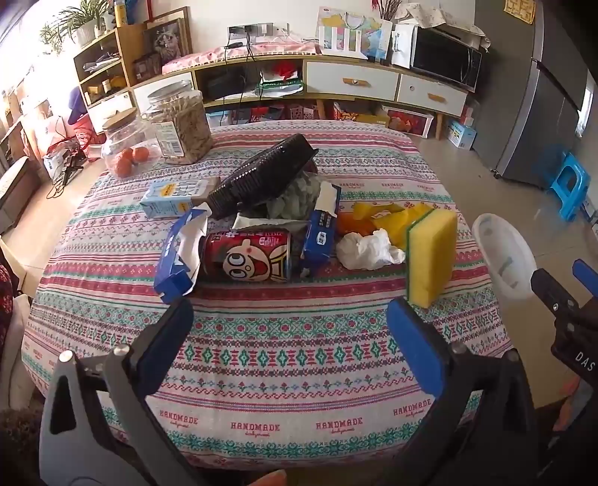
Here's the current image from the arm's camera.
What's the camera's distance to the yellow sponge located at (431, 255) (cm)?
16.9 centimetres

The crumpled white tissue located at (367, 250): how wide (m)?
0.035 metres

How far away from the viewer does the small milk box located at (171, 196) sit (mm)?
271 millimetres

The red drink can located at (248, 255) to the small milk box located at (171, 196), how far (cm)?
14.9 centimetres

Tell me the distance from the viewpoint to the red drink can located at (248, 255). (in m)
0.208 metres

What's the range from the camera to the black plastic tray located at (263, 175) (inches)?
7.9 inches

